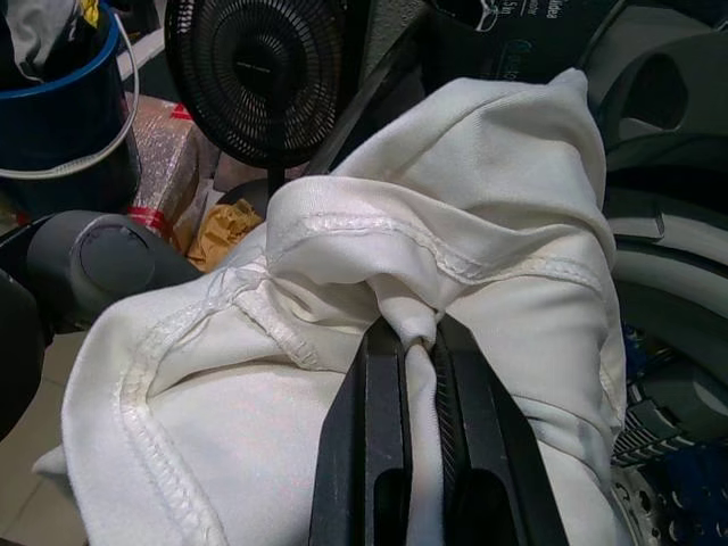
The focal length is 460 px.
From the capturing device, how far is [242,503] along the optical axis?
86 mm

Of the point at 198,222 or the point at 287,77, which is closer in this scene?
the point at 287,77

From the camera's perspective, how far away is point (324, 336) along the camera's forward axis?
0.346 feet

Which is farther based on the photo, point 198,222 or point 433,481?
point 198,222

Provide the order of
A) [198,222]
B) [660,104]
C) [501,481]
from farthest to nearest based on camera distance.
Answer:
[198,222] → [660,104] → [501,481]

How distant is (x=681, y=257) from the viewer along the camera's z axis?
31.0cm

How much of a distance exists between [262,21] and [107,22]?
0.203 meters

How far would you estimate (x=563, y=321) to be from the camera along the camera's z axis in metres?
0.109

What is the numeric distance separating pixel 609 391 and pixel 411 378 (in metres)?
0.075

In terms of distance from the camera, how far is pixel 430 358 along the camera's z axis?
0.093 metres

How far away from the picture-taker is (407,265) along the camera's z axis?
0.319 feet

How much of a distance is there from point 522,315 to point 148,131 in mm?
848

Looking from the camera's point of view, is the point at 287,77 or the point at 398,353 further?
the point at 287,77

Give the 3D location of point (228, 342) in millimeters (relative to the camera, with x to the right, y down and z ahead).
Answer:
(-31, 17, 105)

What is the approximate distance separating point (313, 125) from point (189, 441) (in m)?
0.764

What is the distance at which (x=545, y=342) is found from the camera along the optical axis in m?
0.105

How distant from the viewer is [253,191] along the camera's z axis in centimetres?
96.0

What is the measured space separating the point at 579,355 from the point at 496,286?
24 millimetres

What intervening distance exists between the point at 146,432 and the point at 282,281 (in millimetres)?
42

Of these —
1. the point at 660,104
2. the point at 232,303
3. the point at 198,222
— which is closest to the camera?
the point at 232,303

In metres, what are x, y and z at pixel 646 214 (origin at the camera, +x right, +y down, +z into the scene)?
(0.187, -0.035, 0.304)

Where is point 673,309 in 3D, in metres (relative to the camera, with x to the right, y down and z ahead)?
(0.228, 0.031, 0.337)

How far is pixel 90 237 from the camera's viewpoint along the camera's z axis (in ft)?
1.038
